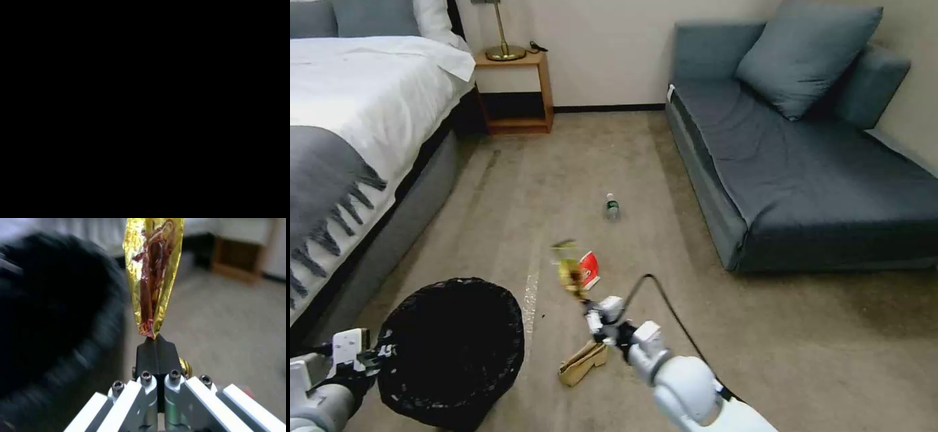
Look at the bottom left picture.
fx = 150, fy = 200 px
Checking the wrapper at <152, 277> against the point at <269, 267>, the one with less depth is the wrapper at <152, 277>.
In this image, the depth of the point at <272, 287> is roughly 132 cm.
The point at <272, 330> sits 84 cm from the camera.
